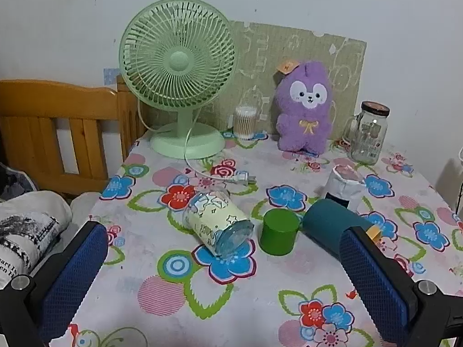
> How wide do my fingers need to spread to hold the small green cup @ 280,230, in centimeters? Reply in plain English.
The width of the small green cup @ 280,230 is 4.6 centimeters.
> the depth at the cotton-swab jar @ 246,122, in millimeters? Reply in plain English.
Seen from the camera, the cotton-swab jar @ 246,122 lies at a depth of 686 millimeters.
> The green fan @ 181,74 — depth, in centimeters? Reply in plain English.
In camera coordinates, the green fan @ 181,74 has a depth of 47.1 centimeters.
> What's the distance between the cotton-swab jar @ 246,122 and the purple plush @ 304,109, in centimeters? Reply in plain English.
As the crow flies, the cotton-swab jar @ 246,122 to the purple plush @ 304,109 is 15.1 centimeters.
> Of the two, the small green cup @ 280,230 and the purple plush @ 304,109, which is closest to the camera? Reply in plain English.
In this photo, of the small green cup @ 280,230 and the purple plush @ 304,109, the one closer to the camera is the small green cup.
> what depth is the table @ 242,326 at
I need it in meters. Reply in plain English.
The depth of the table @ 242,326 is 0.254 meters.
